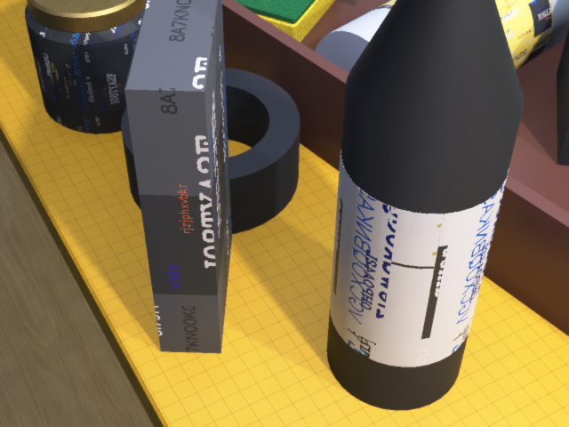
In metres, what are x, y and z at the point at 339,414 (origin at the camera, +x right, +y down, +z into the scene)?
(0.029, 0.108, 0.500)

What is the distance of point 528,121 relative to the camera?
0.673 meters

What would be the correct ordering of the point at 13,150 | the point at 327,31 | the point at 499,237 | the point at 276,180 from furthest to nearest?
the point at 327,31 > the point at 13,150 > the point at 276,180 > the point at 499,237

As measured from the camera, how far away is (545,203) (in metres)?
0.510

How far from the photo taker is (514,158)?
644mm

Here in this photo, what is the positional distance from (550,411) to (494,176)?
0.173 meters

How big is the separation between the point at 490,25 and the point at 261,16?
38.7 centimetres

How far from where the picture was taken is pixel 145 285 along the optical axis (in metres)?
0.564

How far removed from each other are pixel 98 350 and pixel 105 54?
949 millimetres

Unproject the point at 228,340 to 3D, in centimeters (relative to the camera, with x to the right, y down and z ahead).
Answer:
(-3.2, 7.3, 53.5)

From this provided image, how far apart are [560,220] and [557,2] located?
232mm

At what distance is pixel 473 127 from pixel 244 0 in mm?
397

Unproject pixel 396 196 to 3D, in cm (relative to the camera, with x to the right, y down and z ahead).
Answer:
(4.8, -0.7, 39.4)

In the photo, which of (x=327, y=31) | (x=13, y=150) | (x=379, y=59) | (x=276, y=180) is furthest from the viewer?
(x=327, y=31)

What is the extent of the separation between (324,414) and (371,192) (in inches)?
6.05

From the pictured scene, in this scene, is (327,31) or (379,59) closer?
(379,59)

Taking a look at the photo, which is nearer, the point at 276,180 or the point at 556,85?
the point at 276,180

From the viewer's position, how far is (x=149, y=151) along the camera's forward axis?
42.1cm

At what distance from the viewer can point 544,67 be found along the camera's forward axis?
28.36 inches

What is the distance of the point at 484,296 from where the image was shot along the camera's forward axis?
560mm

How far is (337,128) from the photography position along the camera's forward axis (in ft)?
2.017

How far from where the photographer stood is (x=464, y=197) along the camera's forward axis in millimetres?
393

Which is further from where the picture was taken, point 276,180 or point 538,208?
point 276,180
